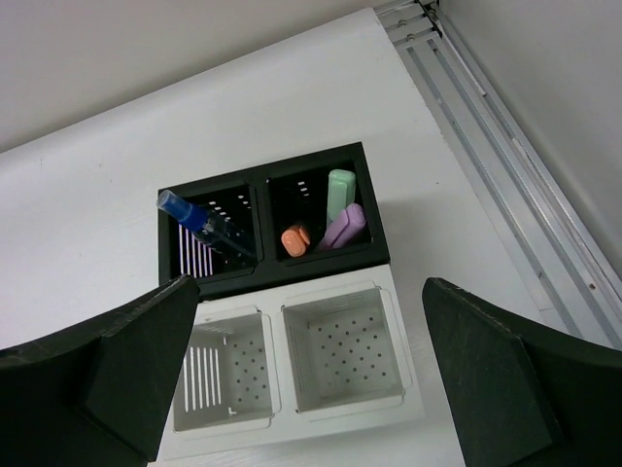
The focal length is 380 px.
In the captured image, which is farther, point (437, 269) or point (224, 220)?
point (437, 269)

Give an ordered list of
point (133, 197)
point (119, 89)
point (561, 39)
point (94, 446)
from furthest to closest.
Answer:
point (119, 89)
point (133, 197)
point (561, 39)
point (94, 446)

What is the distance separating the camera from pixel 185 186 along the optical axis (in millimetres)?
341

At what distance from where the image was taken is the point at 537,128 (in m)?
0.46

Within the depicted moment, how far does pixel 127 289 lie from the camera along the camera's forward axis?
1.503 ft

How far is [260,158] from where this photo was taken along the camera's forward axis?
1.598 feet

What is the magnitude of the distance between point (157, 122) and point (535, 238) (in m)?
0.50

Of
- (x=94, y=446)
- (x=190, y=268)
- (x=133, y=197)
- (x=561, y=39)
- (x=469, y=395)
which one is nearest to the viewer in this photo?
(x=94, y=446)

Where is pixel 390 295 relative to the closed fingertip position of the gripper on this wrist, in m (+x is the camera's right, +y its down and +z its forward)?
(0.059, 0.025, 0.126)

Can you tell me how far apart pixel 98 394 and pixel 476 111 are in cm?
51.0

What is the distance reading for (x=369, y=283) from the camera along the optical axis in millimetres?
281

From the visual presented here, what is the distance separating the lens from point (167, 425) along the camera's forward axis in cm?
27.4

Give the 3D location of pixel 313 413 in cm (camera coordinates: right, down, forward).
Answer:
(0.4, 12.3, 25.8)

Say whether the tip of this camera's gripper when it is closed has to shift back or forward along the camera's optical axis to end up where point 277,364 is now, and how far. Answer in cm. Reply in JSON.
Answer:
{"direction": "forward", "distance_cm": 12.4}

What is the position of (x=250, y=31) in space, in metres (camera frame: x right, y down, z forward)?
(-0.079, -0.276, 0.525)

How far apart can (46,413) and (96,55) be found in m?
0.54

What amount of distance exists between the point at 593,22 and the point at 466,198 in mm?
188

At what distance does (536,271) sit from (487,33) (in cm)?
30.6

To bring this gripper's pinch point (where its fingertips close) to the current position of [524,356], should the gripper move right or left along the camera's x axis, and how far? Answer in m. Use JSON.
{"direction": "right", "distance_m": 0.044}

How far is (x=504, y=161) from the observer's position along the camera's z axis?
1.489ft

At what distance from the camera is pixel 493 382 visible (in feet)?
0.30

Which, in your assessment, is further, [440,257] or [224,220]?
[440,257]

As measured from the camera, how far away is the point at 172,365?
126mm

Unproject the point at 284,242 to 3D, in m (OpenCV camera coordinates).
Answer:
(-0.018, 0.008, 0.301)

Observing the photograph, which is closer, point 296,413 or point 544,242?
point 296,413

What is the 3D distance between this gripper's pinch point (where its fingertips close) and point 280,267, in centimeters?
15.1

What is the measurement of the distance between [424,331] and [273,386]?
0.18 meters
